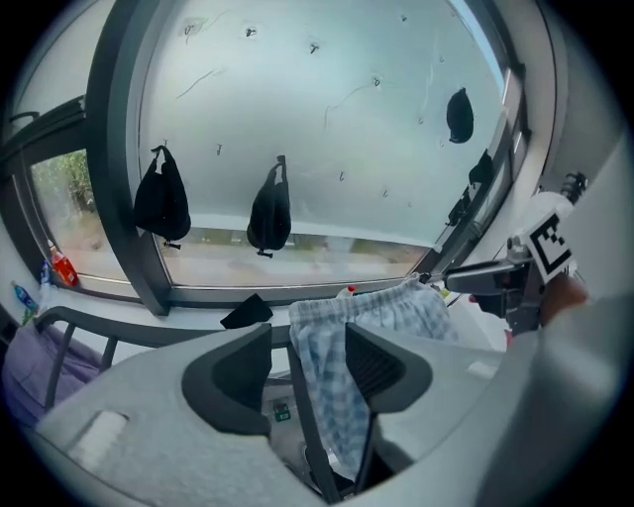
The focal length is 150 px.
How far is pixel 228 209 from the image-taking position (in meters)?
0.395

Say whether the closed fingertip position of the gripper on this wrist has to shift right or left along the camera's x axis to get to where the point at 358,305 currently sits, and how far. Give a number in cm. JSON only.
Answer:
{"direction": "right", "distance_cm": 4.5}

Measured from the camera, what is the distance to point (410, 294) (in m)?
0.198

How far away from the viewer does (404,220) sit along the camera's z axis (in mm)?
670

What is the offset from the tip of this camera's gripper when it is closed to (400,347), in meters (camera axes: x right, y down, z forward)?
(0.030, -0.012, -0.058)

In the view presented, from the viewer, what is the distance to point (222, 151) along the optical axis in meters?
0.294

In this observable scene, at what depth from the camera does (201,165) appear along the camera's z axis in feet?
0.972

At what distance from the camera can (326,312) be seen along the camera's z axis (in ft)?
0.478

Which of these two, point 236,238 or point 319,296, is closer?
point 236,238

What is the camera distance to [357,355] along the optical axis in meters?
0.075

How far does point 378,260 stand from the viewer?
955mm

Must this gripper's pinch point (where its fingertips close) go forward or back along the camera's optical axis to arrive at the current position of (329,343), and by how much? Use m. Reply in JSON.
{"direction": "forward", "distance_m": 0.024}

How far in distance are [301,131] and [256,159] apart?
0.453ft

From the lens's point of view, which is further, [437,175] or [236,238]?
[437,175]

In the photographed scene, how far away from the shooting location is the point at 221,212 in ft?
1.291

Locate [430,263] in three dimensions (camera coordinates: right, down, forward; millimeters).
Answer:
(950, 104, 1017)

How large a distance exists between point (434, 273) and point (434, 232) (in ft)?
1.483

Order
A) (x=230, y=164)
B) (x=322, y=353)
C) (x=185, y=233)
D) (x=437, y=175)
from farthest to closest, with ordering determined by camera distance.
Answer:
1. (x=437, y=175)
2. (x=185, y=233)
3. (x=230, y=164)
4. (x=322, y=353)

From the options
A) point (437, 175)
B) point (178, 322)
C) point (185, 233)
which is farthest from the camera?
point (437, 175)

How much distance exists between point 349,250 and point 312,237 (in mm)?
248

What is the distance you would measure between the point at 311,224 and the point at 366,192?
22.9 centimetres

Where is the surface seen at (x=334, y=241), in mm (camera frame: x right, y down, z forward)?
(105, -46, 697)

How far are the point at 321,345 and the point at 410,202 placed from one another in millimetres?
719

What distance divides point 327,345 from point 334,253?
639 millimetres

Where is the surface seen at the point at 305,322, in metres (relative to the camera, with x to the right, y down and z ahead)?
(-0.006, 0.069, 0.136)

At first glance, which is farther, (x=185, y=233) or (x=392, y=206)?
(x=392, y=206)

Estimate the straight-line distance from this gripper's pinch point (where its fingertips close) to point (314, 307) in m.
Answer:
0.034
